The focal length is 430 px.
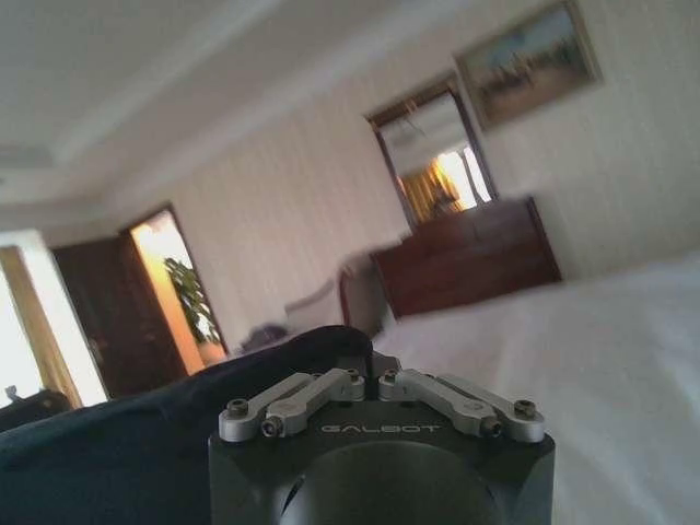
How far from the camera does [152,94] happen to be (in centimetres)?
304.2

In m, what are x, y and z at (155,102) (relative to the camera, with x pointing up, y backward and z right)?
(1.217, -3.167, -1.410)

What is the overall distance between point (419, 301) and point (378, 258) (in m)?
0.423

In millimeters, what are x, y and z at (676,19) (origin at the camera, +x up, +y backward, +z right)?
(1472, -2546, 1975)

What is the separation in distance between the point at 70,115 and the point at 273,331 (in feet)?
7.676

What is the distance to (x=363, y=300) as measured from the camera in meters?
3.180

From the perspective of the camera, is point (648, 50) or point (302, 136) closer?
point (648, 50)

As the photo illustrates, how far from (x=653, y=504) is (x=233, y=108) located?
396.9 centimetres

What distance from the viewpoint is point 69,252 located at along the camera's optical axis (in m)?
4.323

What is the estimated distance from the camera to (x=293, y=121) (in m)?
3.711

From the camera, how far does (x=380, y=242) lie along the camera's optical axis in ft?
11.722

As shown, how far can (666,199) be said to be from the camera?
272.1 cm

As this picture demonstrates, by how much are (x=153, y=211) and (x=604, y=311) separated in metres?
4.528

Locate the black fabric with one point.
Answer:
(142, 439)

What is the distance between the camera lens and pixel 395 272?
10.176 ft

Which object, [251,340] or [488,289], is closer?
[488,289]

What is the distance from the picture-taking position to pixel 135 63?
282.1cm

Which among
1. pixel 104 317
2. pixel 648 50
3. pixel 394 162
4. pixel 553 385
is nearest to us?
pixel 553 385
